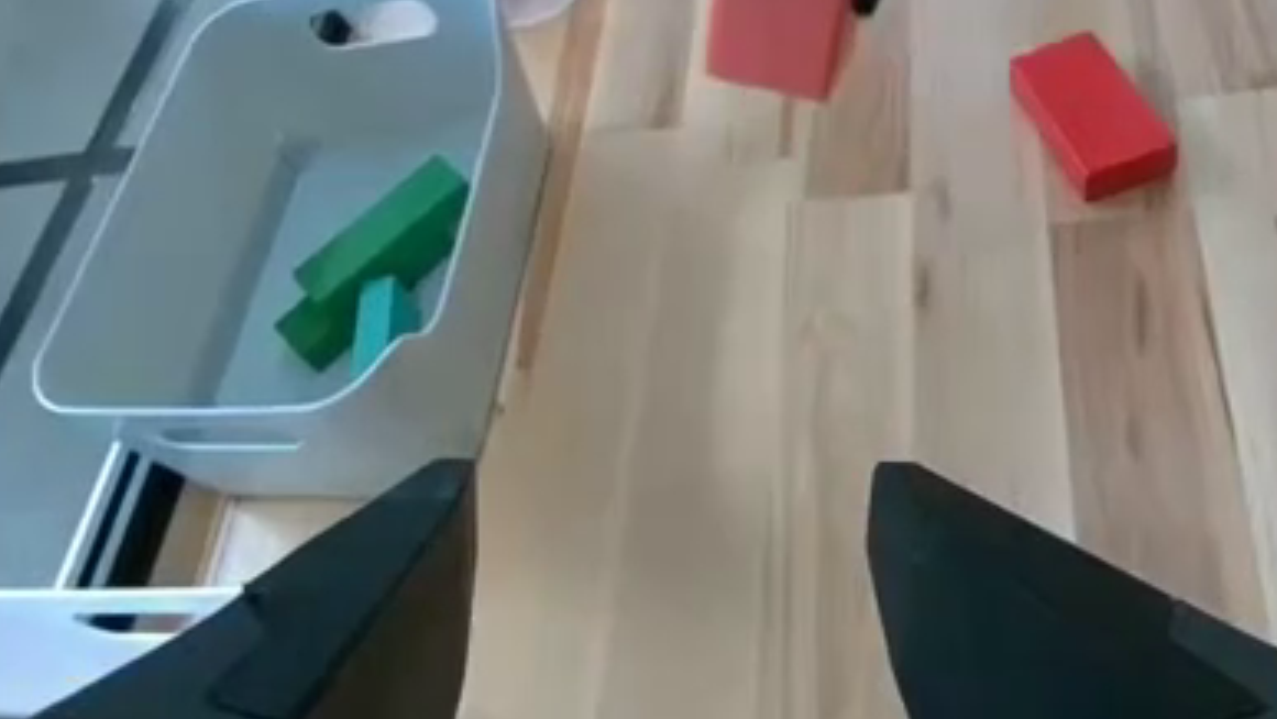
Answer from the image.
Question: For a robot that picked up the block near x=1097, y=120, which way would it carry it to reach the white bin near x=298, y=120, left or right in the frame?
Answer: Left

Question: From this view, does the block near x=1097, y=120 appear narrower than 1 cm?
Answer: No

